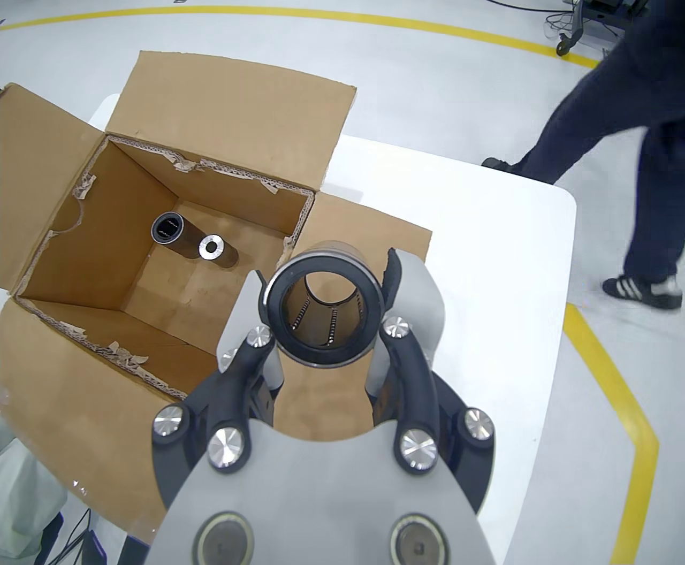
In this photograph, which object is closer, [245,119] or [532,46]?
[245,119]

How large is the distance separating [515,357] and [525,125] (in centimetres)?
133.3

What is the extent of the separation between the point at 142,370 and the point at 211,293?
173mm

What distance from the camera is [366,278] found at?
3.78 inches

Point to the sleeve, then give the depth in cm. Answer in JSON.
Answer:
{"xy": [326, 348], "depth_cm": 10.3}

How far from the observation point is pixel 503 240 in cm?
38.7

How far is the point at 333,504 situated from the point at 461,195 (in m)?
0.46

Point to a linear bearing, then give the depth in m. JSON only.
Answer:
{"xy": [324, 313], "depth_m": 0.134}

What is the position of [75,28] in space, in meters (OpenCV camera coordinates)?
(-2.180, -2.073, 1.864)

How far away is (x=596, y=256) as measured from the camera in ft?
3.10

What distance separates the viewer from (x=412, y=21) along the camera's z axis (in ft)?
4.71

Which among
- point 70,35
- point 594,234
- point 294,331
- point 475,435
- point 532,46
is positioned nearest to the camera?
point 475,435

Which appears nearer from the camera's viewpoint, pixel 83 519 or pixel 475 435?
pixel 475 435

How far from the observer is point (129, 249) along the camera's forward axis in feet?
1.30

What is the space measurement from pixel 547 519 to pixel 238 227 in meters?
1.28

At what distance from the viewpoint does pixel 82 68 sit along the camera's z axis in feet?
5.36

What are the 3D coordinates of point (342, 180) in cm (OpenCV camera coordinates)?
(1.8, -15.8, 44.4)

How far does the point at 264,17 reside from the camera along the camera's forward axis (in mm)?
1577

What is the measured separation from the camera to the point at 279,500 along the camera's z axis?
5.0cm
